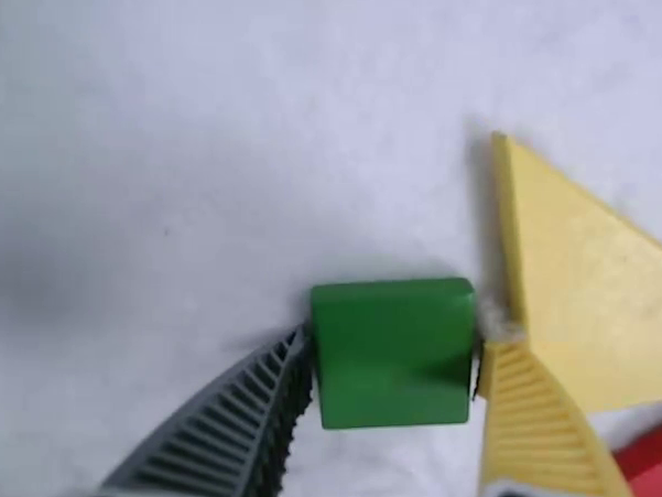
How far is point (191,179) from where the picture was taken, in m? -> 0.104 metres
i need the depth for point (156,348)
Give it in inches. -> 4.7 inches
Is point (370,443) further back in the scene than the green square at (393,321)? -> yes
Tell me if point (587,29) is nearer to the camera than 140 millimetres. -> yes
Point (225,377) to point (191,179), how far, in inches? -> 1.6 inches
